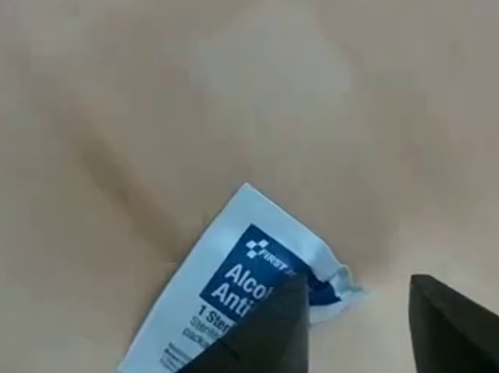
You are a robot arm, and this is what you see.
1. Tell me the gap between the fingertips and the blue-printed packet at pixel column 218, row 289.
3.3 cm
